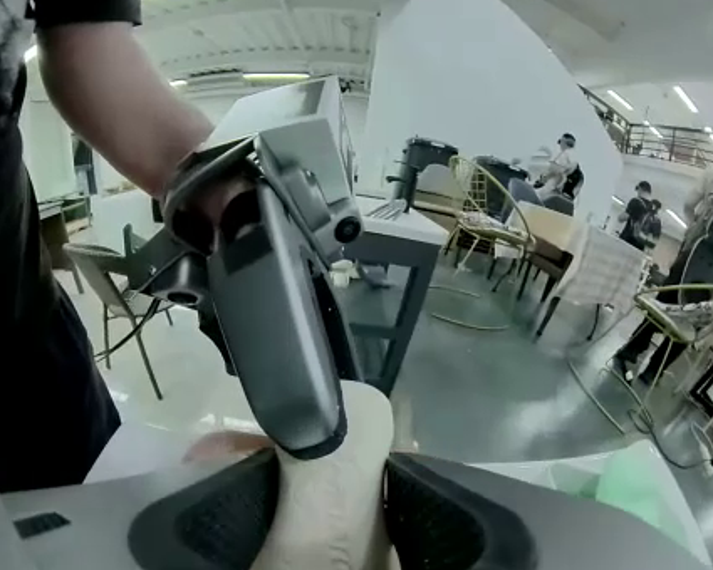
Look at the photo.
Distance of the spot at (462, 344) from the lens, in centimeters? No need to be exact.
115 cm
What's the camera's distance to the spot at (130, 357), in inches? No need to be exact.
39 in
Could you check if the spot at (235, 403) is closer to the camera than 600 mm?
no
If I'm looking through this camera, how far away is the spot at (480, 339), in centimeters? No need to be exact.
120 cm
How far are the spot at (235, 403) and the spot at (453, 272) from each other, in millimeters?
1781 mm
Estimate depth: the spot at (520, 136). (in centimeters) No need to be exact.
289 cm
